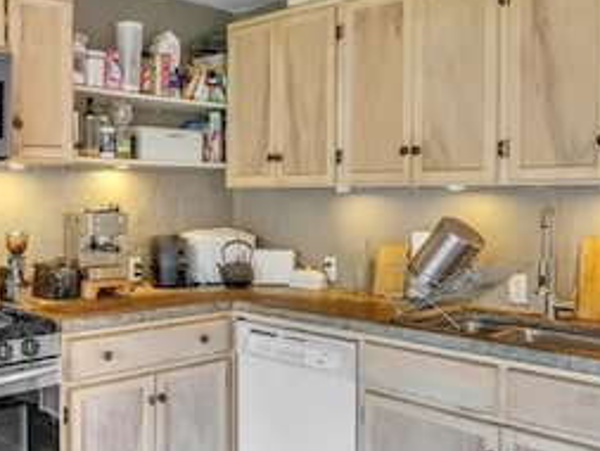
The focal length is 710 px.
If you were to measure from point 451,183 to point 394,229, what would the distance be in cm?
53

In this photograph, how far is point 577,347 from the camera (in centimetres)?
239

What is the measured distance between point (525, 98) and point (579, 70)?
0.62 feet

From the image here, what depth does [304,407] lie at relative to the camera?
2.85 metres

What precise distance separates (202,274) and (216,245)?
0.16 meters

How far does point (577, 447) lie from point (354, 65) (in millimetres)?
1625

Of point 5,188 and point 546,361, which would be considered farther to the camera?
point 5,188

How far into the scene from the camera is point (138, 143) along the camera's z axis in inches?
127

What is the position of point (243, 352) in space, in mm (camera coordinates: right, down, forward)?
(-255, 535, 3037)

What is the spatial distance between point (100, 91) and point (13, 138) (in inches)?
20.4

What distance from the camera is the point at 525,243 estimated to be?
2934 mm

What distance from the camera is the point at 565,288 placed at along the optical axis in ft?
9.26

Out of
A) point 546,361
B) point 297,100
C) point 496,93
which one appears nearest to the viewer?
point 546,361

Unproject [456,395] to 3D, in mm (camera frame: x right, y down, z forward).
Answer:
(487, 546, 2457)

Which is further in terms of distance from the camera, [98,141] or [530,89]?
[98,141]

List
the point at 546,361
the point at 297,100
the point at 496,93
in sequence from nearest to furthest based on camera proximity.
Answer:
1. the point at 546,361
2. the point at 496,93
3. the point at 297,100

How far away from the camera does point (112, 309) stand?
2.66 metres

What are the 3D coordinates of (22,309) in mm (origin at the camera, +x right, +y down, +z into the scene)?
(-1058, 322, 2575)

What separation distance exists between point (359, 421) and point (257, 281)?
1.03 meters

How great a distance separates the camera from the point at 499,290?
2990 millimetres

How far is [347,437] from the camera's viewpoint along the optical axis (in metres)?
2.73

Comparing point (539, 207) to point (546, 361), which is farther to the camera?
point (539, 207)

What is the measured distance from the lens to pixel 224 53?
3580 millimetres
